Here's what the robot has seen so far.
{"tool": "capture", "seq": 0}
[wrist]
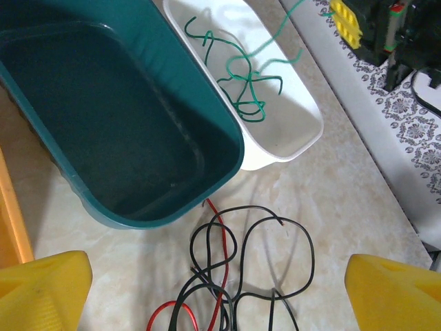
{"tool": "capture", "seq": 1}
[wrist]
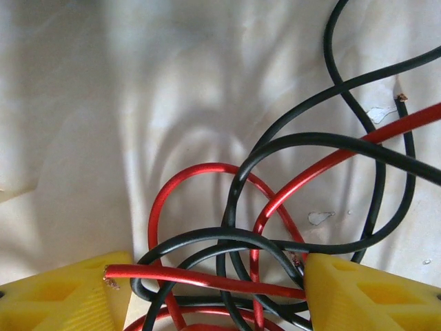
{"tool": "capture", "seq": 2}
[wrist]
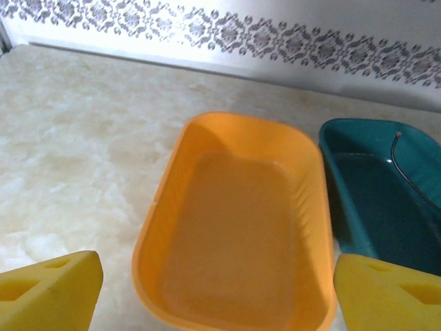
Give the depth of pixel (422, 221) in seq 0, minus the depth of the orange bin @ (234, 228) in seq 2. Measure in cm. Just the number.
27
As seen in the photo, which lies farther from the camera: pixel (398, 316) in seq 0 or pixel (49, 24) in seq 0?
pixel (49, 24) in seq 0
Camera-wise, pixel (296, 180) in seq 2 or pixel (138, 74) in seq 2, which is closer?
pixel (296, 180) in seq 2
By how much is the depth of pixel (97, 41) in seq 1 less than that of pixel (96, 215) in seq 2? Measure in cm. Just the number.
21
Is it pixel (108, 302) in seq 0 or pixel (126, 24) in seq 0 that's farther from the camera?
pixel (126, 24) in seq 0
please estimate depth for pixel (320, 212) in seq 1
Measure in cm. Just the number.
11
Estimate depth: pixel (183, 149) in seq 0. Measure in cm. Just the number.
31
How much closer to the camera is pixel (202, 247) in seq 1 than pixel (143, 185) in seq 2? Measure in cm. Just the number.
24
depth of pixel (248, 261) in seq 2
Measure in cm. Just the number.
28
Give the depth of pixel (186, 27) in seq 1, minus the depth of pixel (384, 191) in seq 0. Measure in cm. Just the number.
-43
